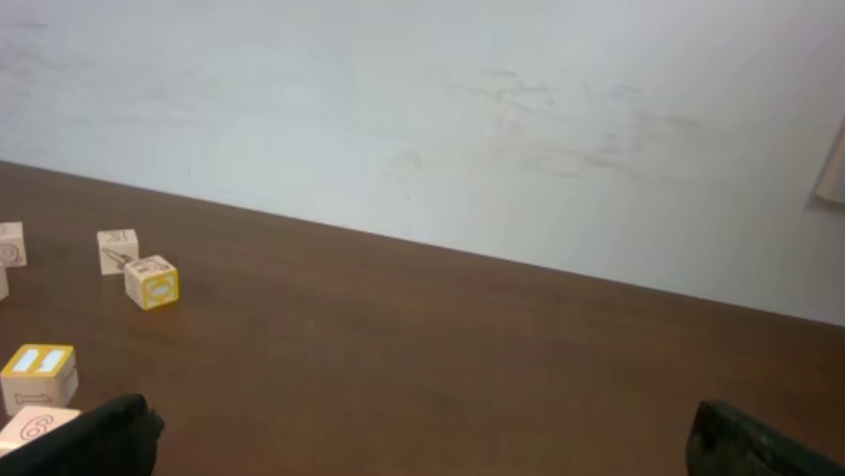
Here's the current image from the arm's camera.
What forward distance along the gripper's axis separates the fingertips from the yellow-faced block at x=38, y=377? 18.2 cm along the approach axis.
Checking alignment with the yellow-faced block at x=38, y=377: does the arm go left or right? Left, I think.
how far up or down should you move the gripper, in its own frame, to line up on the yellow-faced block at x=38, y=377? It's 14.6 cm down in the gripper's frame.
